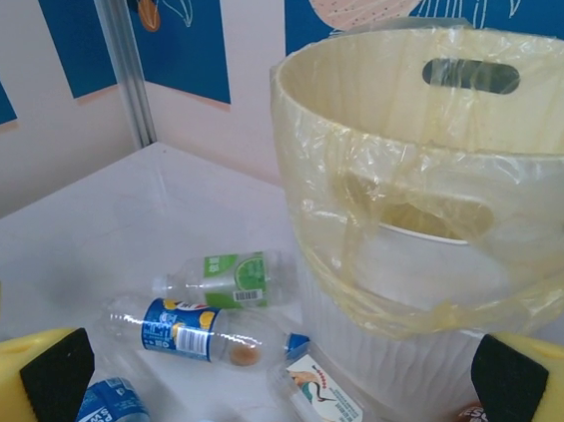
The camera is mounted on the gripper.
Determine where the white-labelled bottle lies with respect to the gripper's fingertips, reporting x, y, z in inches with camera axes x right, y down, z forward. 1.5, 5.1, 9.4
